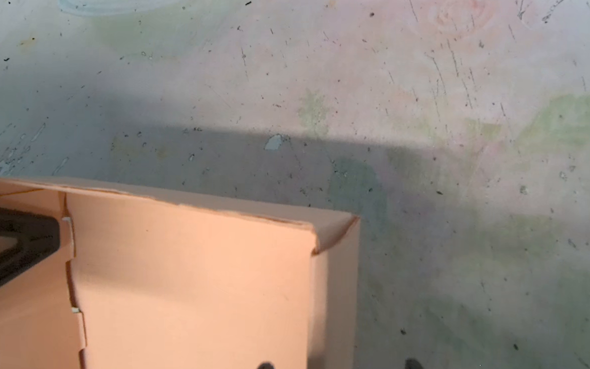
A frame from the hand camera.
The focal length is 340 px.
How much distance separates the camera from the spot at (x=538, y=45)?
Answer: The spot at (x=538, y=45) sits about 7.2 inches away.
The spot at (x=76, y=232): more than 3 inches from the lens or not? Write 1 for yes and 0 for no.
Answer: 1
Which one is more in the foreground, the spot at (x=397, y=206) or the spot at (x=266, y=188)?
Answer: The spot at (x=397, y=206) is in front.
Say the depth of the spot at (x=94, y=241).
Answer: Depth: 7.1 inches.
